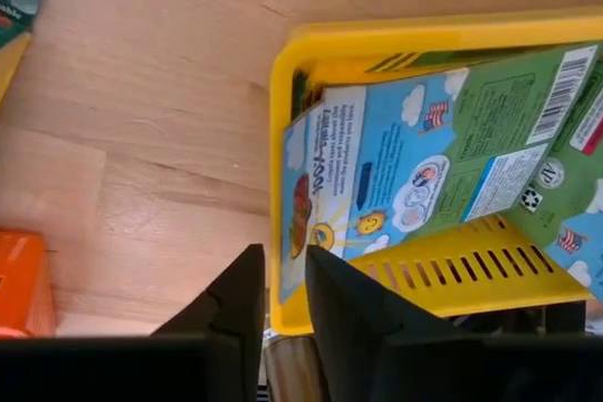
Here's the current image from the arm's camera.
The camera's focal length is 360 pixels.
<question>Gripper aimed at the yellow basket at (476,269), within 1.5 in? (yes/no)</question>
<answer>No</answer>
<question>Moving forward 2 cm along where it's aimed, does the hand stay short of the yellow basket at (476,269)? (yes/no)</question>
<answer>Yes</answer>
